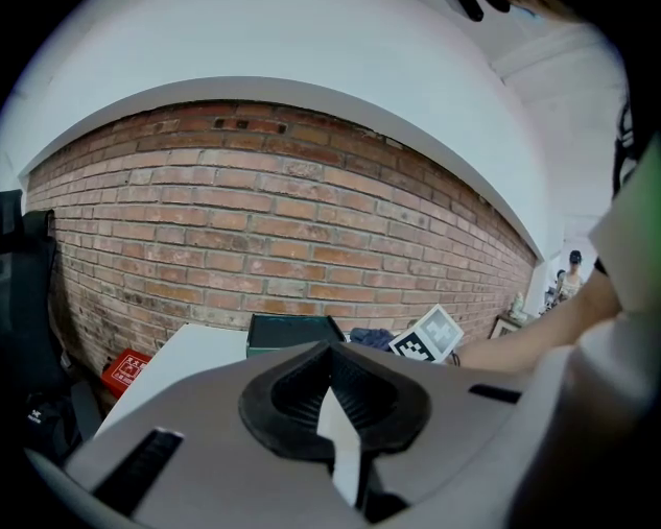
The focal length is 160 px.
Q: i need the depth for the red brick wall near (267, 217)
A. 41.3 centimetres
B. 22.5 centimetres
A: A.
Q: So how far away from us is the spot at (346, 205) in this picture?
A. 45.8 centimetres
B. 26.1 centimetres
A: A.
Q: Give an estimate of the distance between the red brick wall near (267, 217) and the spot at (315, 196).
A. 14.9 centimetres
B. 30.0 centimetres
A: A.
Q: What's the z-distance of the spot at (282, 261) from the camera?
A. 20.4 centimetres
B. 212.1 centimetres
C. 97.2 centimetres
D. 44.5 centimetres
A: D.
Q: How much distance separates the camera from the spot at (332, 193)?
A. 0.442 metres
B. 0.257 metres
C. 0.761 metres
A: A.
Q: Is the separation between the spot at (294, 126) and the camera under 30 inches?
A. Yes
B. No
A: A.
